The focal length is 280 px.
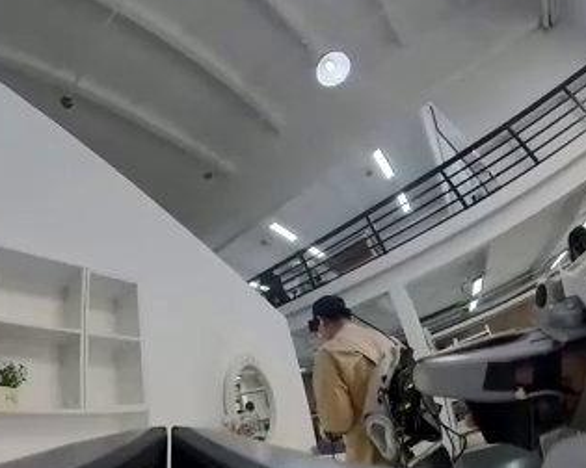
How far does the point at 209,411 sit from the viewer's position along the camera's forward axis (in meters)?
1.45

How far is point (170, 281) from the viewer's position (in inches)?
69.84

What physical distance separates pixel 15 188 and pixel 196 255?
144.0 cm

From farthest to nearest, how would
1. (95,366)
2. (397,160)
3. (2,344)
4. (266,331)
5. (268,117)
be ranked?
1. (397,160)
2. (268,117)
3. (266,331)
4. (95,366)
5. (2,344)

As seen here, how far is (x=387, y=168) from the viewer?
7001 millimetres

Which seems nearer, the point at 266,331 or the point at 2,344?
the point at 2,344

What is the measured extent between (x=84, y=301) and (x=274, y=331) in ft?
6.63

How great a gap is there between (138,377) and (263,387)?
1.26 m

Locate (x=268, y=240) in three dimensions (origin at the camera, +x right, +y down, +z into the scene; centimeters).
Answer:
(-57.7, 15.0, 710.1)

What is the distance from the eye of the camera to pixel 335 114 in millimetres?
6062

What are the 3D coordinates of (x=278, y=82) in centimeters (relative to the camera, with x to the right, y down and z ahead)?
(-12.7, -293.4, 549.1)

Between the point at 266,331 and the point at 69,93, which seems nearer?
the point at 266,331

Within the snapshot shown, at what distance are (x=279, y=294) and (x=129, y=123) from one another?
455.7 cm

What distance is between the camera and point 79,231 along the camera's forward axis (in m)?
1.31

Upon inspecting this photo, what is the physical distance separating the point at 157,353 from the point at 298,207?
586.3 cm

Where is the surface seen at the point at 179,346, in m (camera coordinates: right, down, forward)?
(-0.661, 0.688, 1.527)

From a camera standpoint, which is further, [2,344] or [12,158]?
[12,158]

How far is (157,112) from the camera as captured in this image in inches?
193.19

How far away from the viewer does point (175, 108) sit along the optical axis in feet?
16.54

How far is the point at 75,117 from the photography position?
3.97m

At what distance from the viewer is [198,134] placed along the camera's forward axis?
5.57 m

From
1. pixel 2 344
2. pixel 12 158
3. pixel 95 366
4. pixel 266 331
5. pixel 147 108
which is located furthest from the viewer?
pixel 147 108

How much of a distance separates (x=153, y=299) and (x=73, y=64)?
185.26 inches
